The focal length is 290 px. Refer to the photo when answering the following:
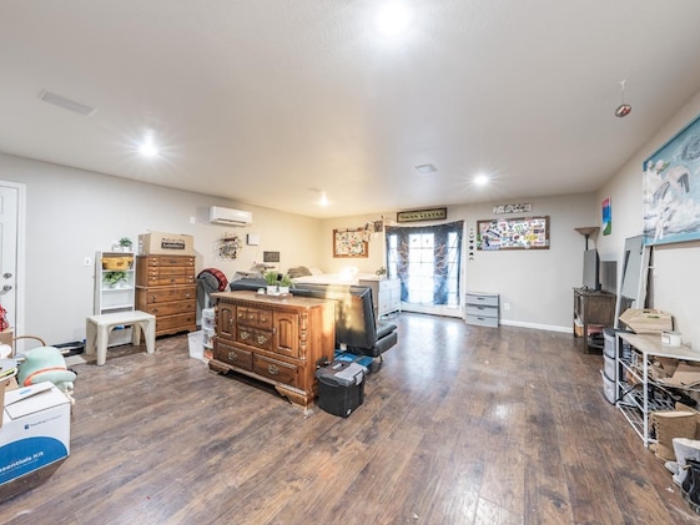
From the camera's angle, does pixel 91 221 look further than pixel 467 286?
No

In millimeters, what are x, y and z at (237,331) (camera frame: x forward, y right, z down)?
(2863, -1154, 696)

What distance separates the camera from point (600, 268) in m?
4.58

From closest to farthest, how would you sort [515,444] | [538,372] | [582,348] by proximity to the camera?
[515,444], [538,372], [582,348]

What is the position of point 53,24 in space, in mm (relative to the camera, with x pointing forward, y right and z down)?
(1394, -1550, -1238)

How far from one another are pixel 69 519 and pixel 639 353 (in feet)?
12.8

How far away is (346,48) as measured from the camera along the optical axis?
164cm

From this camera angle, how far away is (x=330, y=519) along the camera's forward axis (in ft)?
4.63

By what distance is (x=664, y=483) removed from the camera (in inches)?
69.6

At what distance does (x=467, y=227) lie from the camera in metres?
6.26

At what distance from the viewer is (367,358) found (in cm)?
329

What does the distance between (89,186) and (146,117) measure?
2.42 m

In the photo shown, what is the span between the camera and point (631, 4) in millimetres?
1441

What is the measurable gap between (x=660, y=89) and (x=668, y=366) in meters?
1.94

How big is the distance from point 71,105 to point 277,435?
3.00 metres

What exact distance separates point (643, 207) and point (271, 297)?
12.7 ft

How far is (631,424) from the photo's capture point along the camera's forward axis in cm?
236

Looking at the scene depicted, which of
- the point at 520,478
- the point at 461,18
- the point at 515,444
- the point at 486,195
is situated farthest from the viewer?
the point at 486,195

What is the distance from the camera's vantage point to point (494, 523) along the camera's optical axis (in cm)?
145

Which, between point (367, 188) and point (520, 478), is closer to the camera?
point (520, 478)

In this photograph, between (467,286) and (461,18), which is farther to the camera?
(467,286)

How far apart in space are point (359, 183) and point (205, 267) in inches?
128

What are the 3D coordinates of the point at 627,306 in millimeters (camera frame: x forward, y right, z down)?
(3539, 3116, 498)
